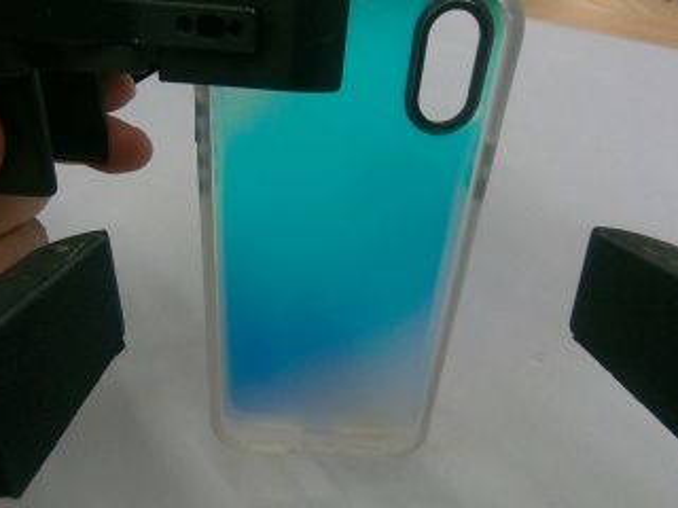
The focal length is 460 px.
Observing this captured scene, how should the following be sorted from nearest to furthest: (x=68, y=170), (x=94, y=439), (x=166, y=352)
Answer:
1. (x=94, y=439)
2. (x=166, y=352)
3. (x=68, y=170)

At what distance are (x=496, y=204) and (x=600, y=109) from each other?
0.104 m

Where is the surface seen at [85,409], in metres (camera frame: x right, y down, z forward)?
(-0.123, 0.076, 0.217)

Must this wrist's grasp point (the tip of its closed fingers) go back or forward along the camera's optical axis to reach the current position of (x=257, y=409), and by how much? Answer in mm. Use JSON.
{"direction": "forward", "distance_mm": 46}

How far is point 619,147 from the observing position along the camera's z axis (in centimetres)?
26.9

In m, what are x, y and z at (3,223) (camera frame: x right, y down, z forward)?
(-0.079, -0.007, 0.103)

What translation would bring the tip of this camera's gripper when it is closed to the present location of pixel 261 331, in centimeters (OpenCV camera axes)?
(-2.7, 1.8, 3.0)

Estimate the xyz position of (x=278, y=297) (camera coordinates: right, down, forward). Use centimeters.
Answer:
(-1.7, 1.2, 12.7)

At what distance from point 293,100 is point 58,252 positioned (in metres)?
0.056

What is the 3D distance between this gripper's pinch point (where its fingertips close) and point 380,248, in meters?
0.011

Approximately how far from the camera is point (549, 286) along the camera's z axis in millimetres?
221

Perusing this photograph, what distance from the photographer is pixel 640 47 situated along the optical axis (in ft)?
1.061

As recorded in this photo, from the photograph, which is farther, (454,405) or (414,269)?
(454,405)

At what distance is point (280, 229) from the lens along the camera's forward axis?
0.369 feet

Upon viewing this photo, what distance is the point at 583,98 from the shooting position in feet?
0.986

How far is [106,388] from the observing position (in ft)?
0.729

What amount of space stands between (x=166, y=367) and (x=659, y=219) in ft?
0.838

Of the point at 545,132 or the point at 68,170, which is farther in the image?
the point at 68,170

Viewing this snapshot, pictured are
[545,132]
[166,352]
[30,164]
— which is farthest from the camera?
[545,132]

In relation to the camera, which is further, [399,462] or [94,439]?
[94,439]

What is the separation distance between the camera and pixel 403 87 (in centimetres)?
9.3

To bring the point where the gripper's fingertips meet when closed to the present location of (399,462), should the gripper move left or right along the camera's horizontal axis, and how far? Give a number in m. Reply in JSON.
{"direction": "right", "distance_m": 0.021}

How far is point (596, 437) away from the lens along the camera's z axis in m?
0.178

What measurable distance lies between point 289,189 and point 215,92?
0.086 feet

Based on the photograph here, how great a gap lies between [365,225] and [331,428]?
0.288ft

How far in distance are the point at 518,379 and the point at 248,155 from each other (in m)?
0.154

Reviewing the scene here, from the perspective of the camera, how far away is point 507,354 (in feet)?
0.667
